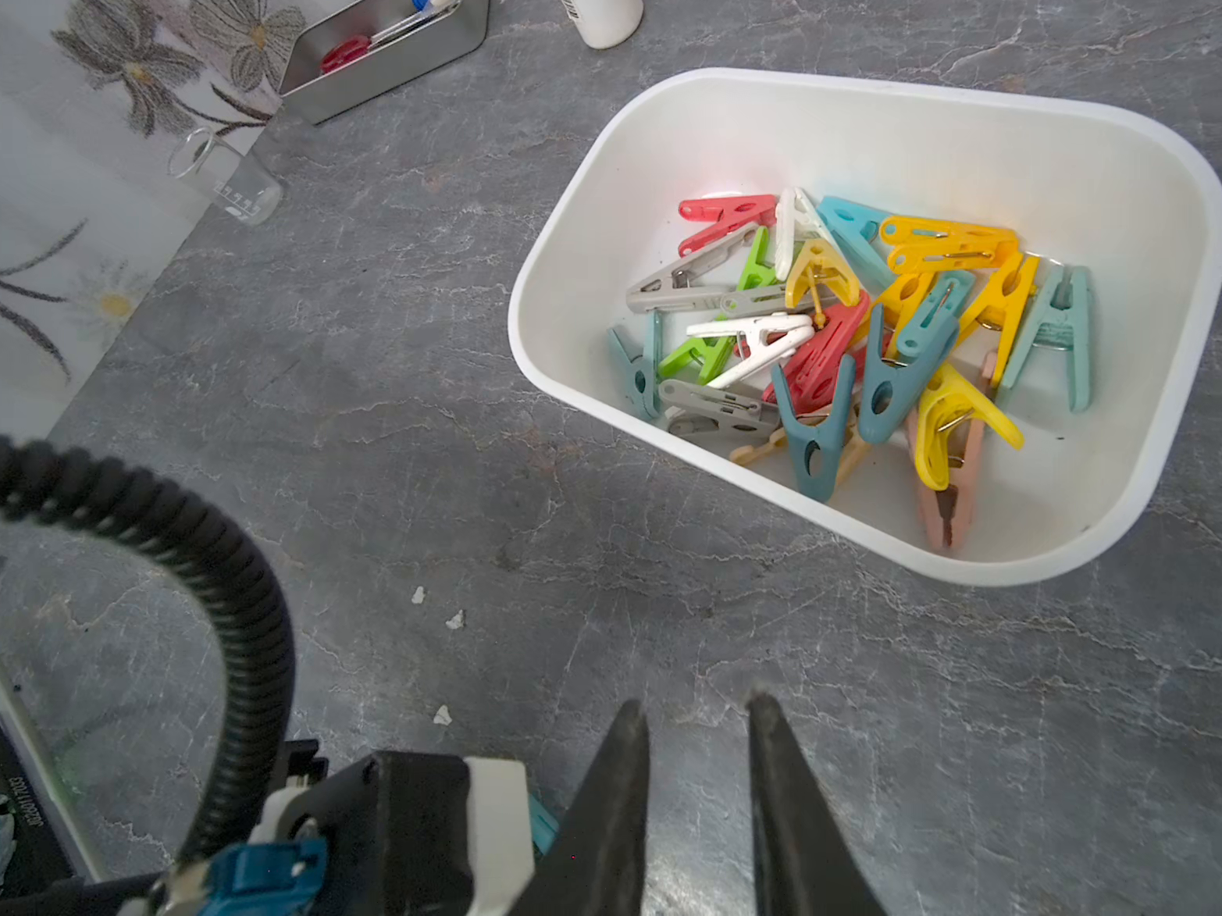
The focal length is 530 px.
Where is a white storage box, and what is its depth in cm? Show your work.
Position in the image: (1110, 198)
Endpoints: (598, 138), (1180, 416)
Span in the image = √((1180 − 598)² + (416 − 138)²) = 645 px
True span ≈ 24.5 cm
Depth = focal length × true span ÷ span in the image = 530 × 24.5 ÷ 645 = 20.1 cm
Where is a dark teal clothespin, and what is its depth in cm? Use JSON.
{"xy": [928, 335], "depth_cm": 21.2}
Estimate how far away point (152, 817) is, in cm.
29.8
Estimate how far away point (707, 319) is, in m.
0.279
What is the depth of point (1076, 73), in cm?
26.1
